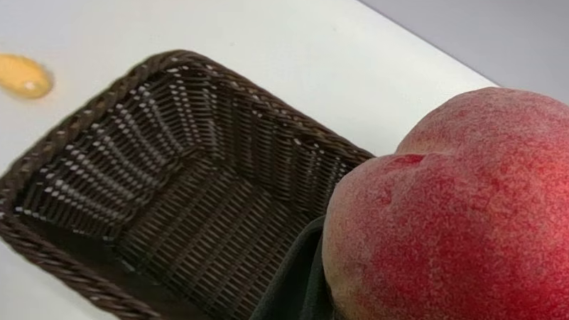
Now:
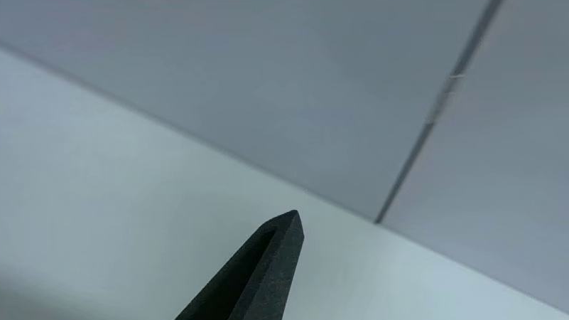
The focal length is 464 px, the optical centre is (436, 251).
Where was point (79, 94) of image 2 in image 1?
[368, 17]
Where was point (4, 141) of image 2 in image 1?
[326, 44]
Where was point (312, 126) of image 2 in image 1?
[549, 38]
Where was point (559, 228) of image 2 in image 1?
out of view
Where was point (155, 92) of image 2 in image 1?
[427, 13]
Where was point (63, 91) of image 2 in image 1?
[358, 14]
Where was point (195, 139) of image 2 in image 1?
[443, 55]
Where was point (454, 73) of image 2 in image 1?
out of view
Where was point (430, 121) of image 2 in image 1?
out of view
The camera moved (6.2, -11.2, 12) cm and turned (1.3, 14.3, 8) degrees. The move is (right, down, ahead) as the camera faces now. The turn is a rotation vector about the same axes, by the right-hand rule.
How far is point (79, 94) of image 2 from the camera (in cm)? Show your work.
Match in image 1: (368, 17)
Lens distortion: small
Corrected for the turn = (368, 17) rotated by (-1.3, -14.3, -8) degrees = (210, 33)
Parallax in x = 210 - 79 = 131 px
Pixels from centre = 210 - 436 = -226 px
Depth = (focal length * move right - pixels from centre * move ahead) / parallax = (464 * 6.2 - (-226) * 12) / 131 = (2876.8 - (-2712)) / 131 = 5588.8 / 131 = 42.7 cm
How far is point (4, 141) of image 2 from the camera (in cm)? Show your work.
Match in image 1: (326, 44)
Lens distortion: small
Corrected for the turn = (326, 44) rotated by (-1.3, -14.3, -8) degrees = (164, 63)
Parallax in x = 164 - 4 = 160 px
Pixels from centre = 164 - 436 = -272 px
Depth = (focal length * move right - pixels from centre * move ahead) / parallax = (464 * 6.2 - (-272) * 12) / 160 = (2876.8 - (-3264)) / 160 = 6140.8 / 160 = 38.4 cm
